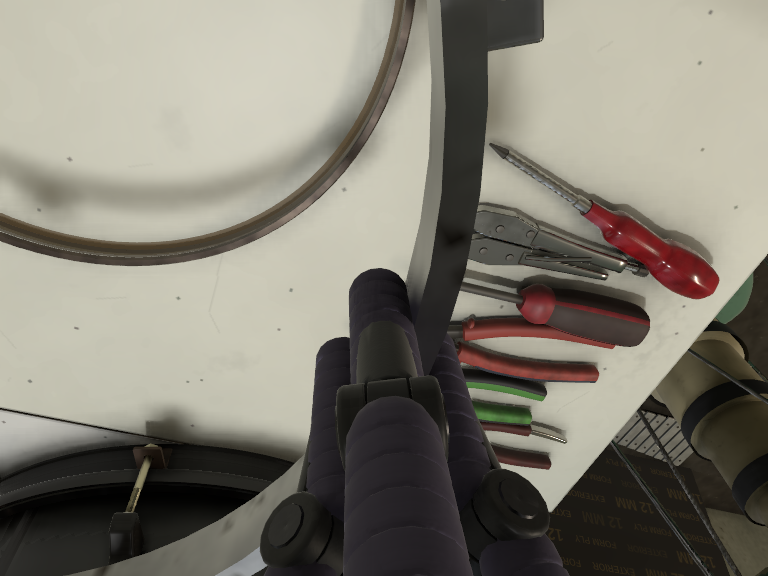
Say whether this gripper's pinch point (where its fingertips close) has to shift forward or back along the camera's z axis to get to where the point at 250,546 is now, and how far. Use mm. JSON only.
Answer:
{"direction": "forward", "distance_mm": 26}

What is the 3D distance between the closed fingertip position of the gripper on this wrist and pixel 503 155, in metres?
0.259

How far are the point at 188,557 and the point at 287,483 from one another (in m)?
0.043

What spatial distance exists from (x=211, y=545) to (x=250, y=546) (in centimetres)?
2.1

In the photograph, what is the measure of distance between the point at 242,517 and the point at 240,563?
0.050 ft

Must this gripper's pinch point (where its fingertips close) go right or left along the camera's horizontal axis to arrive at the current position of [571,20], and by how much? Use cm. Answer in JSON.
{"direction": "right", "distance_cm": 10.7}

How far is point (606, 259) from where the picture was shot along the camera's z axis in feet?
1.308

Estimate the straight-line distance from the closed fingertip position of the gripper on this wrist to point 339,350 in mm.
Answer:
12

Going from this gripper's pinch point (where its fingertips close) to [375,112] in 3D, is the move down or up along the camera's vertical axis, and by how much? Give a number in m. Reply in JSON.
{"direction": "up", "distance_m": 0.118}

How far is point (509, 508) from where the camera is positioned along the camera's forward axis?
98 millimetres

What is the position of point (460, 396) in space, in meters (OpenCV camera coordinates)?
(0.016, 0.023, 0.121)

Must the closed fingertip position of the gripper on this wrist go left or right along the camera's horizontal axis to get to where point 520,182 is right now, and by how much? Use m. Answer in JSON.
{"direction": "right", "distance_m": 0.090}

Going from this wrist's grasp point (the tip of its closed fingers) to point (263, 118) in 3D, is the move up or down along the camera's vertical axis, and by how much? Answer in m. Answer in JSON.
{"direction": "up", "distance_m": 0.119}

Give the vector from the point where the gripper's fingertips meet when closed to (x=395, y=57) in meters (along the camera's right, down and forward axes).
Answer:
(0.006, -0.144, 0.179)

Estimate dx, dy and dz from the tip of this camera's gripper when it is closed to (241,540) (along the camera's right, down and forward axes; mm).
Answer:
(-42, 56, 31)

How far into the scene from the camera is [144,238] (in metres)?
0.379

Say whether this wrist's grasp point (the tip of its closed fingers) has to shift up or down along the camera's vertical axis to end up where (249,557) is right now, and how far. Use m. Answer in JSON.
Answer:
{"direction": "down", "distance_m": 0.058}

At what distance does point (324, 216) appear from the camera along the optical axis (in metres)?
0.379

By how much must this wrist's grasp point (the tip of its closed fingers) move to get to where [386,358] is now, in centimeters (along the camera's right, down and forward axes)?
(0.0, -0.5, -3.4)
